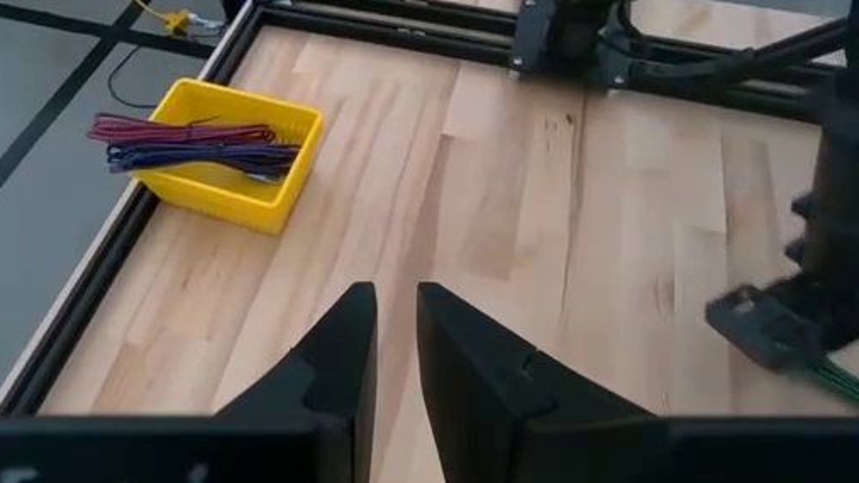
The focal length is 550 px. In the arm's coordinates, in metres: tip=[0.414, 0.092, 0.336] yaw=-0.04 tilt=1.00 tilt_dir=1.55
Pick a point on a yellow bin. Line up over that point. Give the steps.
Yellow bin: at (177, 183)
Going straight down, the gripper lands: below the image
Offset right in the image ~ -0.169 m
Offset up in the image ~ 0.260 m
Image right, in the arm's axes = (cos(yaw), sin(yaw)) = (cos(-0.04), sin(-0.04)) = (0.999, -0.040)
Image up, in the arm's axes = (-sin(yaw), cos(yaw)) = (0.040, 0.999)
Move = offset right * image right + offset up * image up = -0.169 * (0.999, -0.040) + 0.260 * (0.040, 0.999) = (-0.158, 0.267) m
Target = tip + move = (0.414, 0.092) + (-0.158, 0.267) = (0.256, 0.359) m
Distance to move = sqrt((-0.158)**2 + 0.267**2) = 0.310 m
Lined up before moving (within 0.02 m)? 0.310 >= 0.02, so no
